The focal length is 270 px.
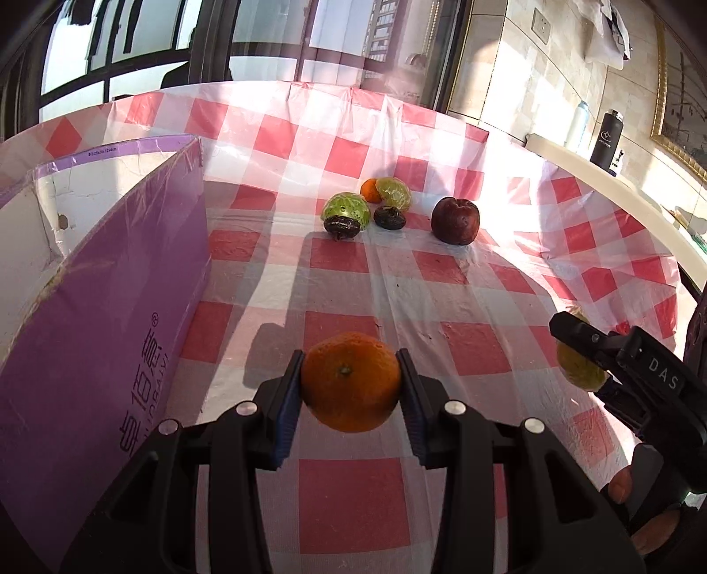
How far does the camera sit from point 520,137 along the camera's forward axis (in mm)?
548

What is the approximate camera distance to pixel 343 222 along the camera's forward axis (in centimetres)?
27.7

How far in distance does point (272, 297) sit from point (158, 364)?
0.112 m

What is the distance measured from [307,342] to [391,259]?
0.465 feet

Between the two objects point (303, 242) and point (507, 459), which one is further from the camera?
point (303, 242)

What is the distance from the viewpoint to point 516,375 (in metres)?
0.193

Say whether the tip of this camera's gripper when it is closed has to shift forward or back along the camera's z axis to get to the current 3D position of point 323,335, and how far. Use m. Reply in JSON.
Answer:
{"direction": "forward", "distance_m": 0.063}

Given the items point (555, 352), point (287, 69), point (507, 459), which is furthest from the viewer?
point (287, 69)

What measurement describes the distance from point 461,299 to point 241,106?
1.226ft

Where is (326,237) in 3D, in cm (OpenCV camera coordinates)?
(-2.8, -5.8, 29.5)

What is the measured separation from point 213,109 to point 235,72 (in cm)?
28.3

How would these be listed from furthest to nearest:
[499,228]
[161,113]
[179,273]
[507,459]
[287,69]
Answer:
[287,69] > [499,228] > [161,113] > [179,273] > [507,459]

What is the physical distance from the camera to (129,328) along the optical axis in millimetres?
82

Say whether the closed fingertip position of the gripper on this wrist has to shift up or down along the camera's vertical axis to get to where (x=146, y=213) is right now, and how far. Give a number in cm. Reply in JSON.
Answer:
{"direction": "up", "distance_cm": 6.8}

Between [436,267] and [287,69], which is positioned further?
[287,69]

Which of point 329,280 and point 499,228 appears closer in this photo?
point 329,280

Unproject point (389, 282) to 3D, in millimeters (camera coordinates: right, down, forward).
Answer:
(34, -7, 253)

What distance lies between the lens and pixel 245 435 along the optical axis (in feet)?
0.215

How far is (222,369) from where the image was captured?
0.155 meters

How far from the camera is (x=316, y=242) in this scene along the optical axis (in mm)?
285

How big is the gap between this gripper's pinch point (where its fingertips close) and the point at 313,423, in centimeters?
4.8

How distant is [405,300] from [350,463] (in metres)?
0.149

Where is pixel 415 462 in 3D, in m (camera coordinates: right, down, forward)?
(0.036, 0.099, 0.131)

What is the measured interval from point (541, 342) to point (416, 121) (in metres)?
0.352

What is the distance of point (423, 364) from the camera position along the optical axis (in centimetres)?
18.9

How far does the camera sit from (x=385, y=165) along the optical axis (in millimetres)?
389

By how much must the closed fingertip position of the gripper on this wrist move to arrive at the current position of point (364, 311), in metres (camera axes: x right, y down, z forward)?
(0.010, -0.018, 0.088)
